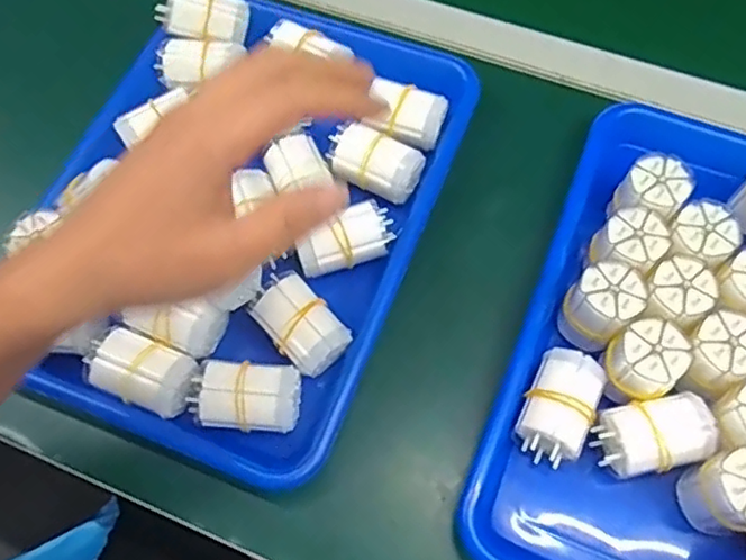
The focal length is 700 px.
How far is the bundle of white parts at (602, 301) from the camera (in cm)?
42.9
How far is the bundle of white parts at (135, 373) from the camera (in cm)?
42.5
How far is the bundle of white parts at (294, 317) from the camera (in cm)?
43.7
